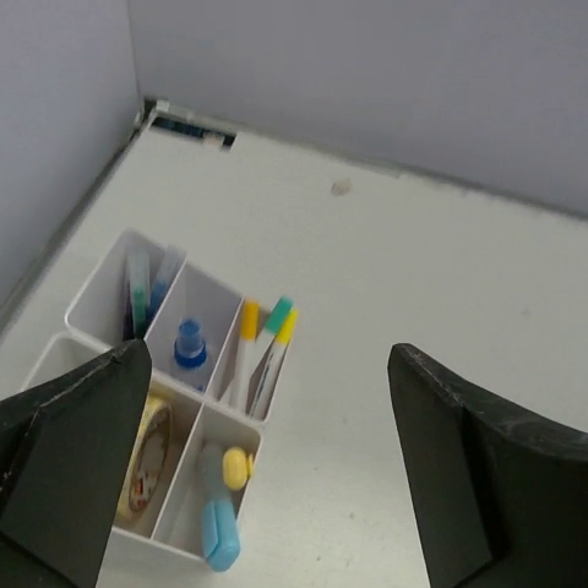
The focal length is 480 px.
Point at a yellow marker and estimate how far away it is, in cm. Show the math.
Pixel: (238, 462)
Edge pixels: (238, 447), (238, 490)
Size in pixels = 490 − 447 = 43 px
Real size ≈ 3.1 cm
Distance from the camera = focal length × real size ÷ size in pixels = 480 × 3.1 ÷ 43 = 34.6 cm
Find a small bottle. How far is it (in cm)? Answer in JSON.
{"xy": [191, 358], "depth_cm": 33.9}
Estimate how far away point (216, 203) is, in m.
0.570
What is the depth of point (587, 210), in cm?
66.8
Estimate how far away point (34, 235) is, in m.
0.525
